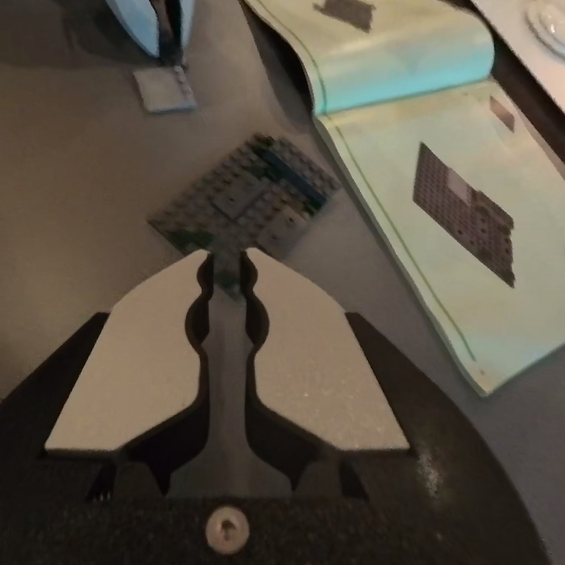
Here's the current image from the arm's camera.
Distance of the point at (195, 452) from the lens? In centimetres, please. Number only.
7.5

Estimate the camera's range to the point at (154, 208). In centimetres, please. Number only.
18.9

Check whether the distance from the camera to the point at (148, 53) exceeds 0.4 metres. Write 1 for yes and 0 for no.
0

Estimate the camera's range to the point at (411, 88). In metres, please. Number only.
0.288

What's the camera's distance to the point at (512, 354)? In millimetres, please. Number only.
235

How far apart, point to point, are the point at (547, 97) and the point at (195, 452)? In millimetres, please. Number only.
424

